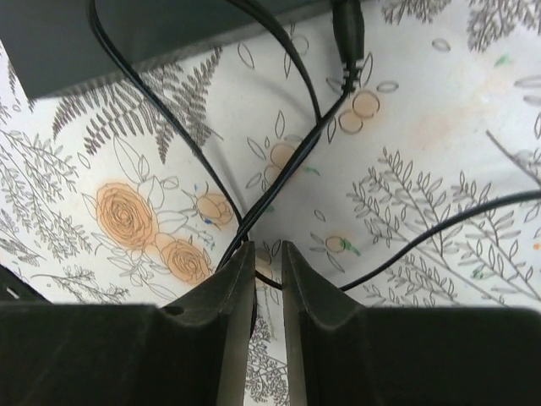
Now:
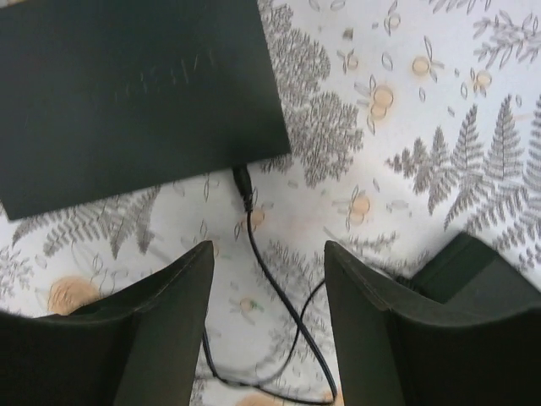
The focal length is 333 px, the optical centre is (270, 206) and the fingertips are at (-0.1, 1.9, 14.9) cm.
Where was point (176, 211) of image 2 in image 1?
[241, 95]
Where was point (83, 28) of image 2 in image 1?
out of view
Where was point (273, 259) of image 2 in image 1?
[385, 180]
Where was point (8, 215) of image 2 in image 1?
[24, 90]
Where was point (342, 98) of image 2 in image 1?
out of view
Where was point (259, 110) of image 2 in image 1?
out of view
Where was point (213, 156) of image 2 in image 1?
out of view
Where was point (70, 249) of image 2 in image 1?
[112, 146]
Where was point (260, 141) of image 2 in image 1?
out of view
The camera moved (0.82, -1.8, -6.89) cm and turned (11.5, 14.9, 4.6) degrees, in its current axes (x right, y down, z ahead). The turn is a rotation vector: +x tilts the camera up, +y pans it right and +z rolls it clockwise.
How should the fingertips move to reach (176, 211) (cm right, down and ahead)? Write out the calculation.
Same point in image 1: (241, 95)
Lens distortion: small
With the camera's turn undone = (241, 95) rotated by (-11.5, -14.9, -4.6) degrees = (146, 168)
Shift in y = 168 - 211 = -43 px
Pixels from centre = 168 - 206 = -38 px
Depth = (focal length · move down - pixels from centre · move ahead) / shift = (333 · (-1.8) - (-38) · (-6.89)) / (-43) = (-599.4 - 261.82) / (-43) = -861.22 / (-43) = 20.0 cm
Right of the camera = (x - centre x) · depth / focal length = (176 - 270) · 20.0 / 333 = -5.6 cm
Down from the camera = (y - centre y) · depth / focal length = (211 - 206) · 20.0 / 333 = 0.3 cm
From the fingertips = (right, down, depth) - fingertips = (-5.6, 0.3, 20.0) - (-0.1, 1.9, 14.9) = (-5.5, -1.6, 5.1) cm
Would closing now pinch that exact spot? no
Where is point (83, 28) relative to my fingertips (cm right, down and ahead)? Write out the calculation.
Same point in image 1: out of view, so can't triangulate
Depth ≈ 15.4 cm
Right of the camera ≈ -8.8 cm
Down from the camera ≈ -8.4 cm
From the fingertips = (right, down, depth) - fingertips = (-8.8, -8.4, 15.4) - (-0.1, 1.9, 14.9) = (-8.7, -10.3, 0.5) cm
Would closing now pinch that exact spot? no
